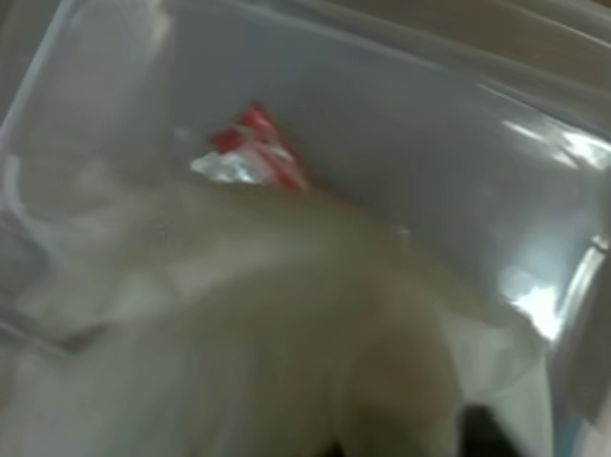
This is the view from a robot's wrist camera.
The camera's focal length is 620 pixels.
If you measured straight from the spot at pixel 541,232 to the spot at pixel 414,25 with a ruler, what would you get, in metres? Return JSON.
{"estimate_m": 0.116}
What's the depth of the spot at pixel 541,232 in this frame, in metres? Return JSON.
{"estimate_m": 0.285}
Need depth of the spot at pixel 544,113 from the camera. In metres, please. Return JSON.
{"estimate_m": 0.287}
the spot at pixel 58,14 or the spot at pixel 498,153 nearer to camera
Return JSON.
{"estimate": "spot at pixel 498,153"}
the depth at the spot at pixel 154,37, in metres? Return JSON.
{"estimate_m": 0.338}
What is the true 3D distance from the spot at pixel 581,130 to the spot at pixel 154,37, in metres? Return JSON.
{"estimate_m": 0.223}
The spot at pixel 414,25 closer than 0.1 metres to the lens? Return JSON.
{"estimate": false}
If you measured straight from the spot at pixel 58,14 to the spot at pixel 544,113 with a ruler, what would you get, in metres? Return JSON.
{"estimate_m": 0.255}
